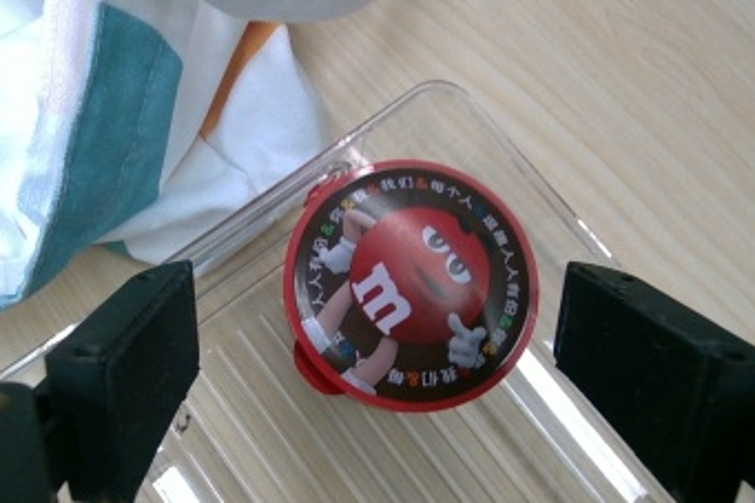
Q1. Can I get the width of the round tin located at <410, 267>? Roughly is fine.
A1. 6 centimetres

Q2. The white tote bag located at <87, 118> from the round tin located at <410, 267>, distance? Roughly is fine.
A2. 9 centimetres

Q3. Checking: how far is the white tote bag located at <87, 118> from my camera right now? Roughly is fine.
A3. 13 centimetres

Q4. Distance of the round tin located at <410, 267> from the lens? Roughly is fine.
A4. 12 centimetres

